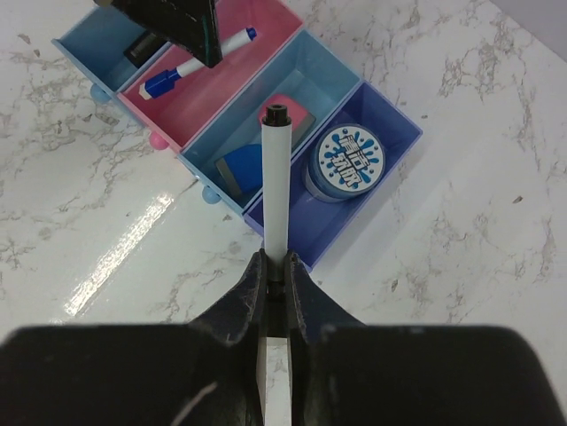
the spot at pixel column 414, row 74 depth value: 39.9 centimeters
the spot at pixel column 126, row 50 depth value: 36.6 centimeters
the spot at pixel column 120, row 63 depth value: 37.3 centimeters
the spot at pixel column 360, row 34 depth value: 39.9 centimeters
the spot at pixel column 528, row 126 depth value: 40.1 centimeters
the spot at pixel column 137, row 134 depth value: 37.0 centimeters
